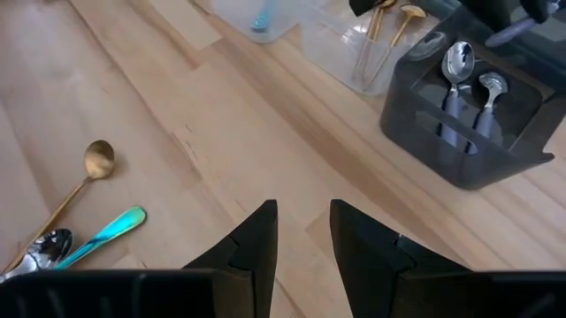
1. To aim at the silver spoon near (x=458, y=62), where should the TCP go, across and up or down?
19.6 cm to the right, 4.7 cm up
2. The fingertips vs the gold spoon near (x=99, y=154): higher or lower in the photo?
Lower
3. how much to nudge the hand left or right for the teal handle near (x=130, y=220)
15.2 cm to the left
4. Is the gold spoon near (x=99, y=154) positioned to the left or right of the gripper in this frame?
Left
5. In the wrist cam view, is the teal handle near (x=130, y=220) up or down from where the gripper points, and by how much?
9.1 cm down
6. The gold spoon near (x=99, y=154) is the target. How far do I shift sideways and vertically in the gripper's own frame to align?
19.7 cm to the left, 4.0 cm down
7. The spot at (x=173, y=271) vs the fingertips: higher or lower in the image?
Lower
